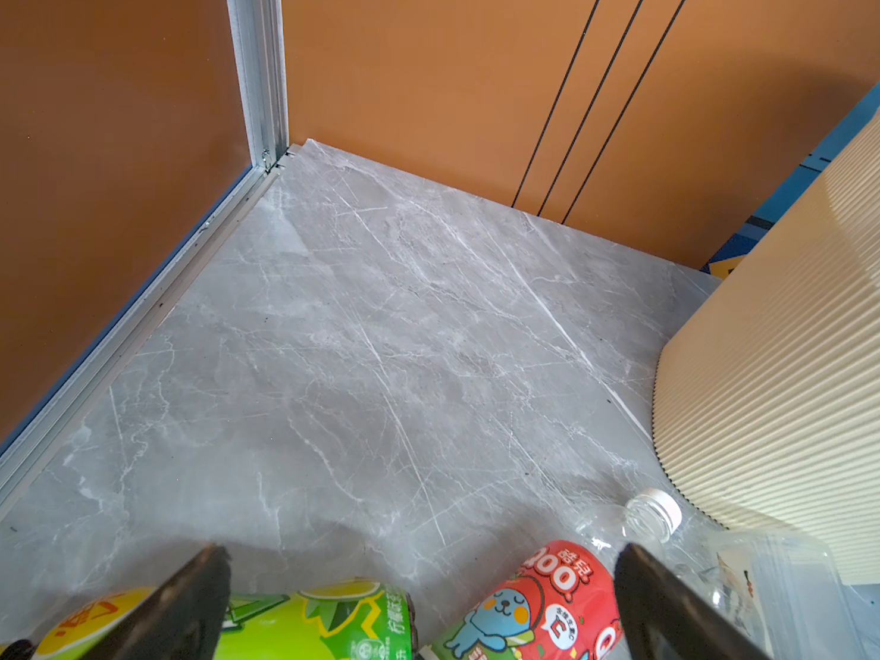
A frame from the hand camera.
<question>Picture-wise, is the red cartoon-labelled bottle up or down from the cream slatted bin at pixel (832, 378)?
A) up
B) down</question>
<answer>B</answer>
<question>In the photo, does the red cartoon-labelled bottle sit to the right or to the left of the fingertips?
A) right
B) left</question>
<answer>A</answer>
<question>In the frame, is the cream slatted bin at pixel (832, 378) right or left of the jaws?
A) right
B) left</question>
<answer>A</answer>
